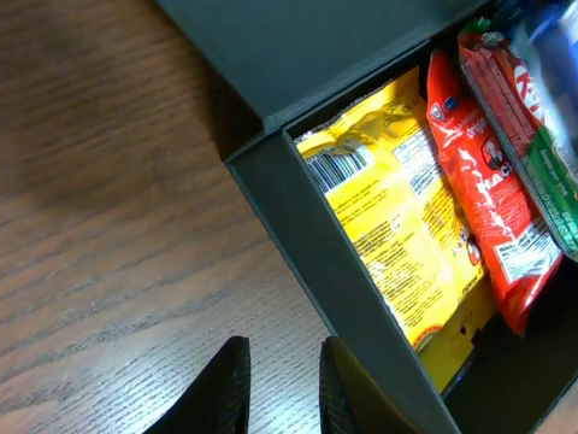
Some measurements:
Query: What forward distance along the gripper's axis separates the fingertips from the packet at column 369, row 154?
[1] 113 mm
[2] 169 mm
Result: 1
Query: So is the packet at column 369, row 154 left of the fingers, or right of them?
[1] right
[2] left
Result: 1
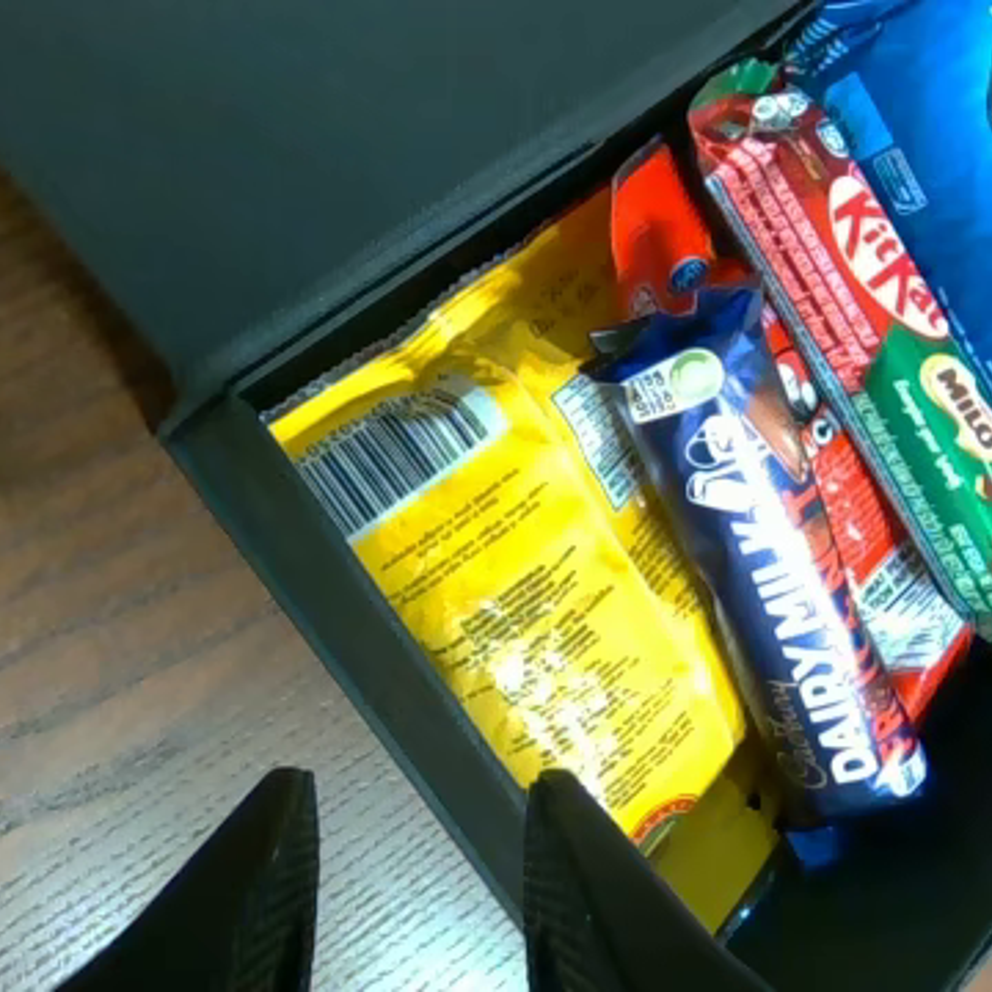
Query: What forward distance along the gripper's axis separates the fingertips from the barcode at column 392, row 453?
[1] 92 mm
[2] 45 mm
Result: 1
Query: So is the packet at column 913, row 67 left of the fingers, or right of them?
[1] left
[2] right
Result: 2
